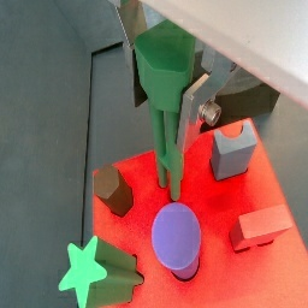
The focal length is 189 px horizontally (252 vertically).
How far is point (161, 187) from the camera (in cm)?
24.2
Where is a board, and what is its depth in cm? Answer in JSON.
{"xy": [132, 175], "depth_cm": 26.0}
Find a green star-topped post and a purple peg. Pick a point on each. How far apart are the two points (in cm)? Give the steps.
Green star-topped post: at (87, 272), depth ≈ 12.6 cm
Purple peg: at (177, 232), depth ≈ 12.4 cm
Difference in the image plane ≈ 6.4 cm
Depth difference = 12.6 − 12.4 = 0.2 cm
Straight-line distance = √(difference in the image plane² + depth difference²) = √(6.4² + 0.2²) = 6.4 cm
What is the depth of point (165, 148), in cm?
18.5
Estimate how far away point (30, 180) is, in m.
0.271
